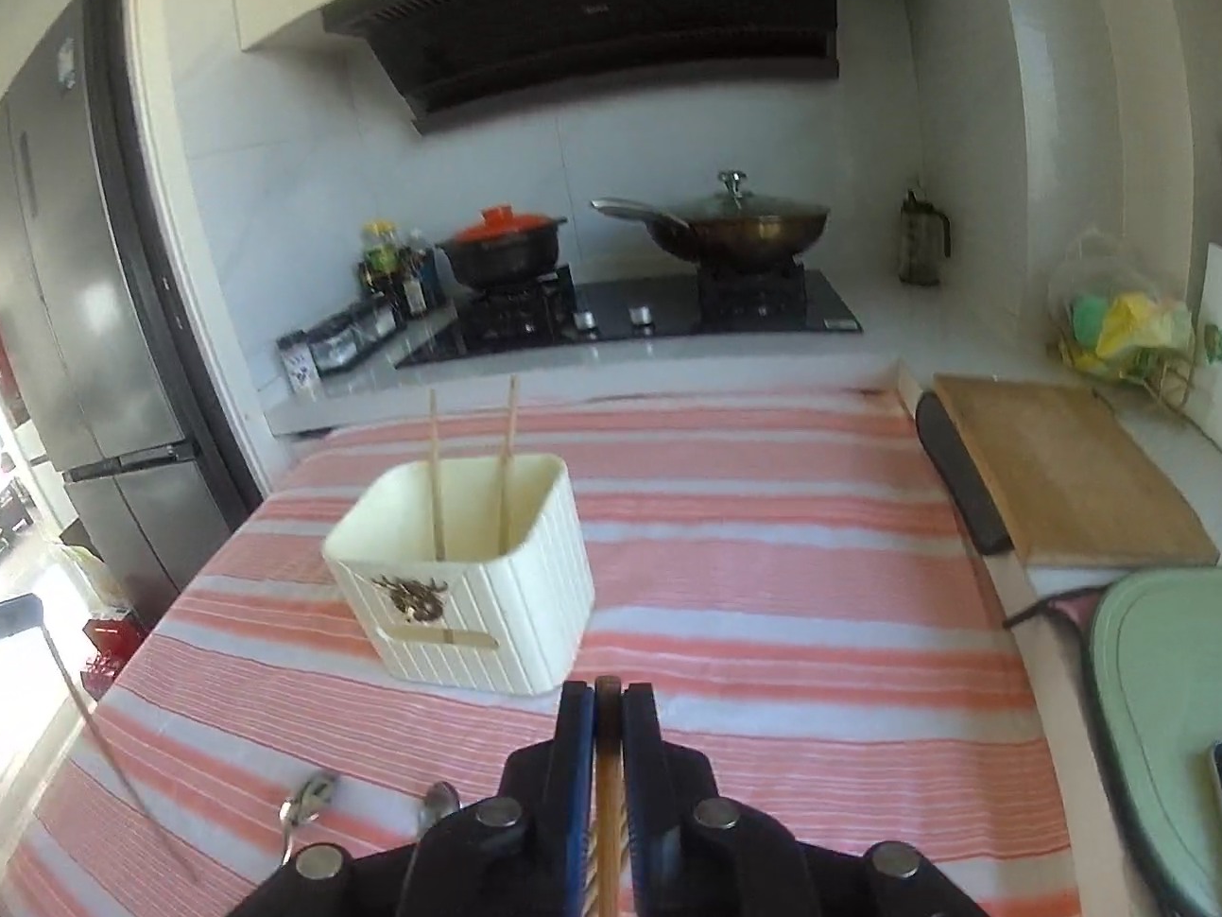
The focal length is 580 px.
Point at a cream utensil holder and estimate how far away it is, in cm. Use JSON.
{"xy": [484, 621], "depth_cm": 36.2}
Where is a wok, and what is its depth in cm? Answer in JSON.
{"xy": [742, 233], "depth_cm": 77.0}
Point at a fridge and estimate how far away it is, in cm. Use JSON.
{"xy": [143, 489], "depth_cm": 103.9}
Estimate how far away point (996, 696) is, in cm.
32.4
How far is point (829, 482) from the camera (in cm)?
54.9
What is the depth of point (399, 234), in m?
1.181
